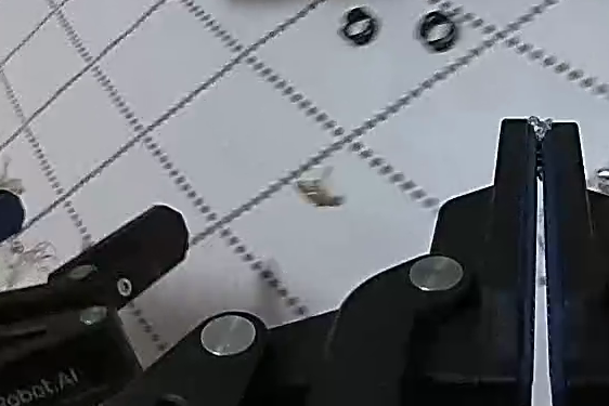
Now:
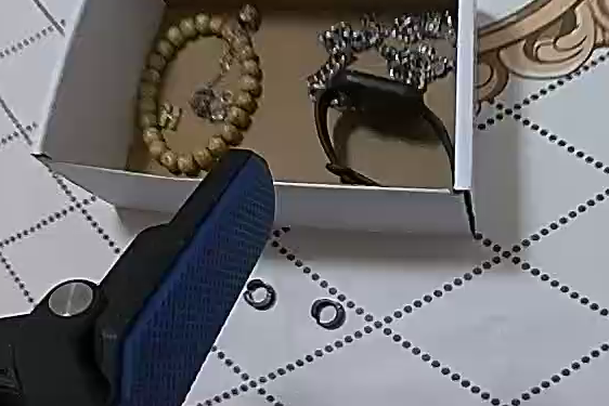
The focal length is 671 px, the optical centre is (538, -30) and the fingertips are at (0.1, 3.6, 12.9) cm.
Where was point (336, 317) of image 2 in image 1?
[449, 35]
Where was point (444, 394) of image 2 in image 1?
[589, 115]
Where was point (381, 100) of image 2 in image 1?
out of view
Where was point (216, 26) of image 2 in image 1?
out of view
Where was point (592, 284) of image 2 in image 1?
out of view
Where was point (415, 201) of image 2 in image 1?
out of view
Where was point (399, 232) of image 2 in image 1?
out of view
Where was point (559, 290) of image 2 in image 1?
out of view
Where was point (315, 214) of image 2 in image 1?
out of view
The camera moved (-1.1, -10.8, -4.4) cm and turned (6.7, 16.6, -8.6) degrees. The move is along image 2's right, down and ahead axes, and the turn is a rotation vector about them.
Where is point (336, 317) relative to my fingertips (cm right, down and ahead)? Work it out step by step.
Same point in image 1: (449, 35)
Lens distortion: too large to triangulate
Estimated depth ≈ 24.3 cm
Right of the camera ≈ -8.4 cm
Down from the camera ≈ 14.5 cm
From the fingertips = (right, down, depth) − fingertips = (-8.4, 14.5, 24.3) − (0.1, 3.6, 12.9) = (-8.5, 10.9, 11.4) cm
Between the fingers? no
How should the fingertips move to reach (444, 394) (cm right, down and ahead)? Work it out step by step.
Same point in image 1: (589, 115)
Lens distortion: too large to triangulate
Estimated depth ≈ 23.0 cm
Right of the camera ≈ -3.8 cm
Down from the camera ≈ 17.2 cm
From the fingertips = (right, down, depth) − fingertips = (-3.8, 17.2, 23.0) − (0.1, 3.6, 12.9) = (-3.9, 13.6, 10.1) cm
Between the fingers? no
